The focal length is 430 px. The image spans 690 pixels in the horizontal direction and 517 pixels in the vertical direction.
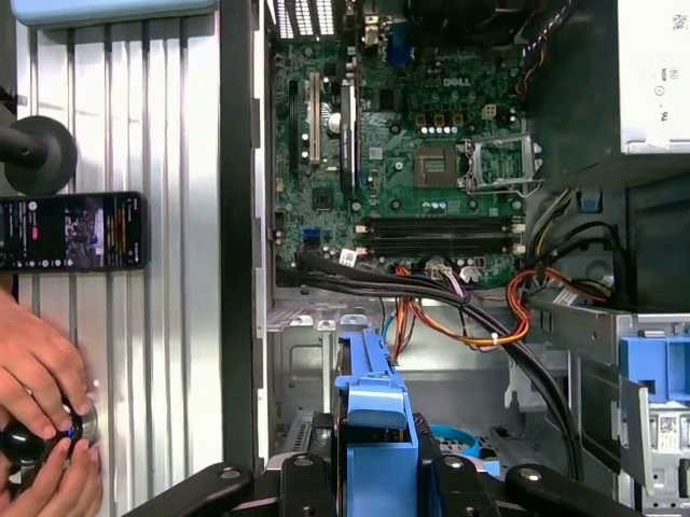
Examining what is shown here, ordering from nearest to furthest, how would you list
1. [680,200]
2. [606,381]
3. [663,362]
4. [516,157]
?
1. [663,362]
2. [606,381]
3. [680,200]
4. [516,157]

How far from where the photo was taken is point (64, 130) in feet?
1.436

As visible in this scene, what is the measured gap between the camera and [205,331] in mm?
437

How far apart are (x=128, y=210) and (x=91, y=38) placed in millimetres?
191

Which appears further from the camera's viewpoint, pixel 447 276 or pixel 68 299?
pixel 68 299

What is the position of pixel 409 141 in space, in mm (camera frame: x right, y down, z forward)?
(63, -120, 418)

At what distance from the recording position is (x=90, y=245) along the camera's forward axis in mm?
427

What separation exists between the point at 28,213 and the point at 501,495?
49.8 cm

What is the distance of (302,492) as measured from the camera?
94 mm

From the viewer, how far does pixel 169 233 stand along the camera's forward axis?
1.438ft

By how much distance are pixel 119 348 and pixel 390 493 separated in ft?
1.322

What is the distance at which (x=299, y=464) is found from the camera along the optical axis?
0.354ft

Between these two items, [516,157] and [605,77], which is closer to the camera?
[605,77]

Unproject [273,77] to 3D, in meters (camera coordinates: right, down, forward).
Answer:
(-0.071, -0.185, 0.420)

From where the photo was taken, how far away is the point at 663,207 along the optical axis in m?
0.374

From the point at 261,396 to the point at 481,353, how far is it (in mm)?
253

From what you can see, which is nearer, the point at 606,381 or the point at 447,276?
the point at 606,381

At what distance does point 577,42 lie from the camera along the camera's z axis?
1.069 ft

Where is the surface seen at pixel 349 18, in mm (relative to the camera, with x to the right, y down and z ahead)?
(4, -208, 359)

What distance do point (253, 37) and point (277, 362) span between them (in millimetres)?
294

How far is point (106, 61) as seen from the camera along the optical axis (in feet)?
1.450

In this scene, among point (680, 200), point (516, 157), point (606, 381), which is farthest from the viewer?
point (516, 157)

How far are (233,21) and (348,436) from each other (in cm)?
25.6
